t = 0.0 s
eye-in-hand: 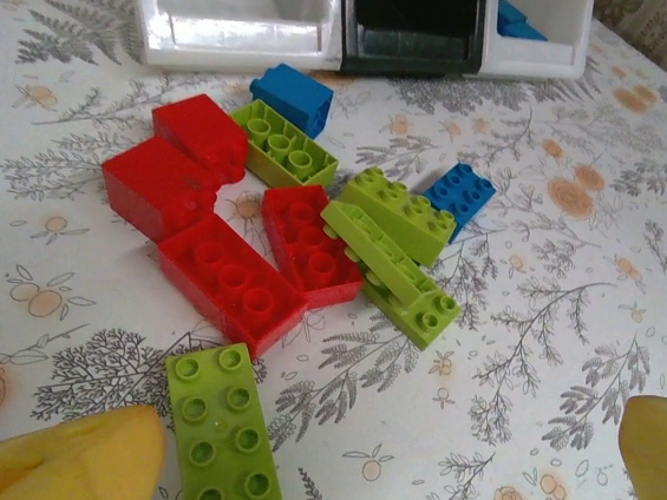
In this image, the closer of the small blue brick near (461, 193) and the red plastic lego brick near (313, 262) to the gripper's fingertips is the red plastic lego brick.
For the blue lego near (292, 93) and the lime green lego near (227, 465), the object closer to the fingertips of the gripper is the lime green lego.
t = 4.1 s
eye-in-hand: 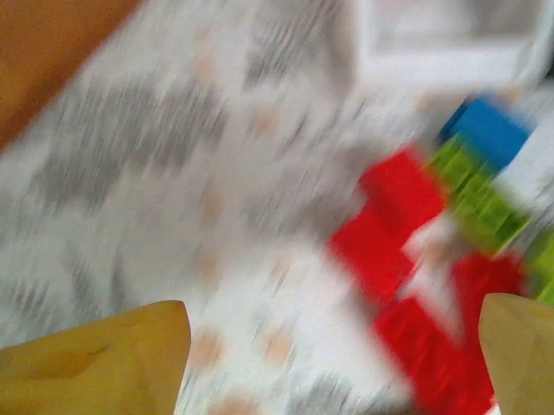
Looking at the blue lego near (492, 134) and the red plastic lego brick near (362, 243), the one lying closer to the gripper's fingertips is the red plastic lego brick.
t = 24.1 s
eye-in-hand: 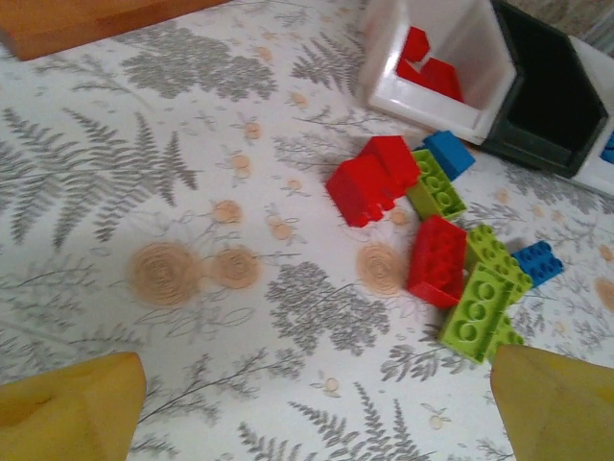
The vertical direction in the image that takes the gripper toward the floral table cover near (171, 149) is up.
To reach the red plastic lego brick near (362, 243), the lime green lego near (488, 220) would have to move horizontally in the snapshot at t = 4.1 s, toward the left.
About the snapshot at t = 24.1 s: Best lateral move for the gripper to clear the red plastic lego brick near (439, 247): left.
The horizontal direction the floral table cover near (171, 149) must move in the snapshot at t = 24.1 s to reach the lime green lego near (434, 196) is right.
